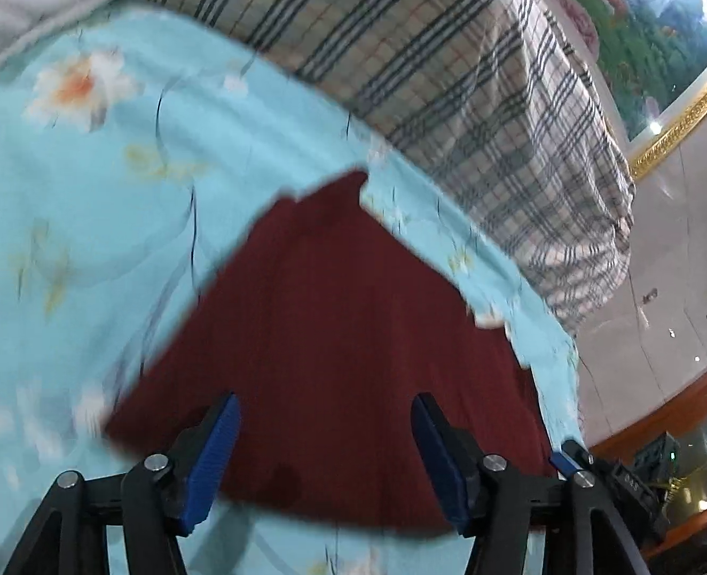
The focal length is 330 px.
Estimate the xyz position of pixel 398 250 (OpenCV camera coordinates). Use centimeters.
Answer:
(4.5, -3.6, 32.5)

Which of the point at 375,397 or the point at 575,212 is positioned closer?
the point at 375,397

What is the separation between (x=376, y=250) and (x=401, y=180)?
0.601 ft

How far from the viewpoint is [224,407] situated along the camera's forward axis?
99 mm

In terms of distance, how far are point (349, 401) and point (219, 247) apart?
0.130 metres

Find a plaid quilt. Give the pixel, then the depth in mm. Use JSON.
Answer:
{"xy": [439, 86], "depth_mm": 373}

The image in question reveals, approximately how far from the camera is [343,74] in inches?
14.24

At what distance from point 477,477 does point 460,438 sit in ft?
0.054

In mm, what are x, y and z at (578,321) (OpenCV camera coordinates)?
(668, 85, 807)

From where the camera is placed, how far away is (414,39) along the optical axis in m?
0.324

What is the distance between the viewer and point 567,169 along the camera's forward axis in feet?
1.648

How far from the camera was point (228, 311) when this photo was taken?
0.580 ft

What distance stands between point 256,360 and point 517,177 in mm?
520

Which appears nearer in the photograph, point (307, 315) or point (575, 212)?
point (307, 315)

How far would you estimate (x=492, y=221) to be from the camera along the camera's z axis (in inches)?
22.06

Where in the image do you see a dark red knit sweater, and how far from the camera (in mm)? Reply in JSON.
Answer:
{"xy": [332, 337], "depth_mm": 215}

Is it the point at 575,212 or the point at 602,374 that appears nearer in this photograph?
the point at 575,212

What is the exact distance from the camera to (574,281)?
70.7cm

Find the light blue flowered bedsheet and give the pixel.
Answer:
(39, 273)

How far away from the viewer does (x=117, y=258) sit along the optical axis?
0.472 ft
